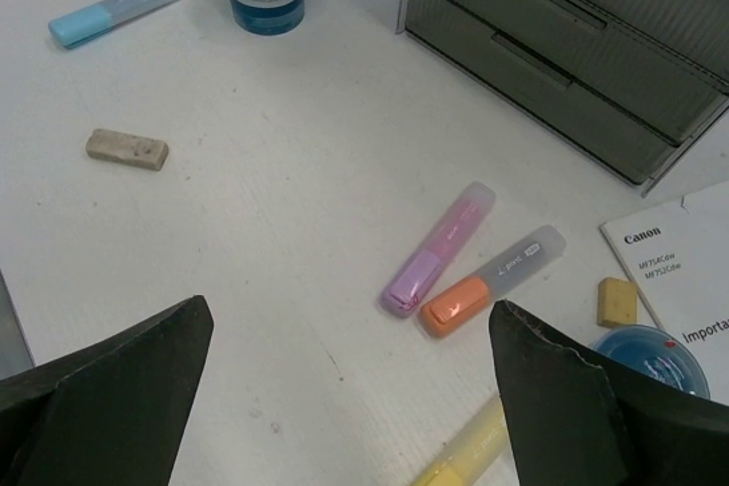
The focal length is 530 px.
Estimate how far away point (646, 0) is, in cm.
30.7
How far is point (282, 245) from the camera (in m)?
0.363
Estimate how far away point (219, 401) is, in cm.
31.3
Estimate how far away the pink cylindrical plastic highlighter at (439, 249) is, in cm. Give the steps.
Physical span ≈ 2.3 cm
Endpoints: (425, 239), (452, 259)
Span in the image = sqrt((452 - 425)^2 + (259 - 239)^2) = 34 px
Distance from the camera = focal length * physical span / span in the image = 530 * 2.3 / 34 = 35.9 cm
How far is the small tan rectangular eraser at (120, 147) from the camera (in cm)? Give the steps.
Physical span ≈ 5.9 cm
Endpoints: (87, 141), (167, 157)
Span in the image = sqrt((167 - 87)^2 + (157 - 141)^2) = 82 px
Distance from the camera = focal length * physical span / span in the image = 530 * 5.9 / 82 = 38.1 cm
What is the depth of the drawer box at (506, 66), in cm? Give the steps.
Physical span ≈ 23.5 cm
Endpoints: (409, 2), (658, 166)
Span in the image = sqrt((658 - 409)^2 + (166 - 2)^2) = 298 px
Distance from the camera = focal length * physical span / span in the image = 530 * 23.5 / 298 = 41.8 cm
